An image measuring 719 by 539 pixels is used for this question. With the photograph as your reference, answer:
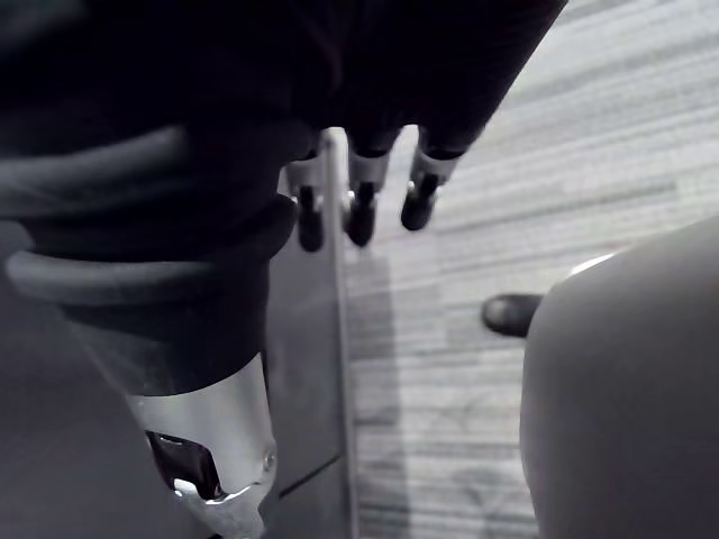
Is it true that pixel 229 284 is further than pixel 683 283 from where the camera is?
No

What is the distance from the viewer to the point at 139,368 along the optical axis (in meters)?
0.07

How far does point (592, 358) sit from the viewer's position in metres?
0.18

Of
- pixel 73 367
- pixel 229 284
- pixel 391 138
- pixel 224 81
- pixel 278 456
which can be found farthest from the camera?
pixel 278 456

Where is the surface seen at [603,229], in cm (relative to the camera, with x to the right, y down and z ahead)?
(39.2, -8.3, 52.5)

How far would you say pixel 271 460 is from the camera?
10.0 cm

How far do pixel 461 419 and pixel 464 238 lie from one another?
30.4 centimetres

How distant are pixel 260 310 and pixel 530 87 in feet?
2.32

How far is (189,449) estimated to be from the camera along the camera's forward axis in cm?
8.1

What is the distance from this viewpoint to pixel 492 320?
0.55m

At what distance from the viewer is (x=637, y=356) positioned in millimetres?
164

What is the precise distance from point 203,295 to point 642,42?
793 millimetres

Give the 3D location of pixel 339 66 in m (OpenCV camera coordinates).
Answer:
(-0.002, -0.033, 0.052)

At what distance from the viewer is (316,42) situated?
0.04 metres

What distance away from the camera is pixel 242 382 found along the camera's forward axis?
8.1 cm

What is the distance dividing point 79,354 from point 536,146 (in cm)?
66.2

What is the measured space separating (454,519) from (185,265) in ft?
2.08

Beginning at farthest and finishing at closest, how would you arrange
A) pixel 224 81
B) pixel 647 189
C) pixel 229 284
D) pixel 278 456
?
pixel 647 189, pixel 278 456, pixel 229 284, pixel 224 81

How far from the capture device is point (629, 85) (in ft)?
1.76

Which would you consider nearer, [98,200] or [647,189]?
[98,200]

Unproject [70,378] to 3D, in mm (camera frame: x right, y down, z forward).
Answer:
(-117, 40, 141)

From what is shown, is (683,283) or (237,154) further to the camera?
(683,283)

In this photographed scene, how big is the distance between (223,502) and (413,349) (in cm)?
52.8
